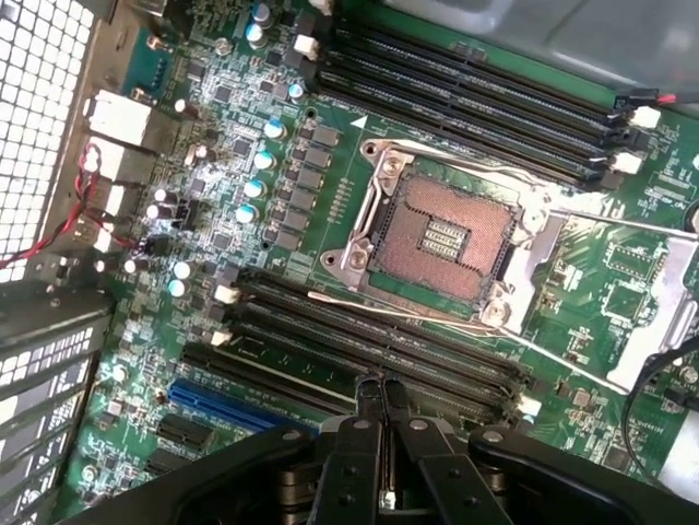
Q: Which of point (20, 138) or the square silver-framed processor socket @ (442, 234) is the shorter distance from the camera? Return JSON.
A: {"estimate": "point (20, 138)"}
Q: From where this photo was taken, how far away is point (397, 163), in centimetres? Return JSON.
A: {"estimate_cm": 19.6}
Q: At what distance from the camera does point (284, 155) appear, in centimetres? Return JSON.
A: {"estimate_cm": 20.6}
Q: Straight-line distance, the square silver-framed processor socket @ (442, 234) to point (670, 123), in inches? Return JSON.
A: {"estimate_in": 4.5}
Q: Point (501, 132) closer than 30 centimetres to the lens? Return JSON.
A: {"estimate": true}
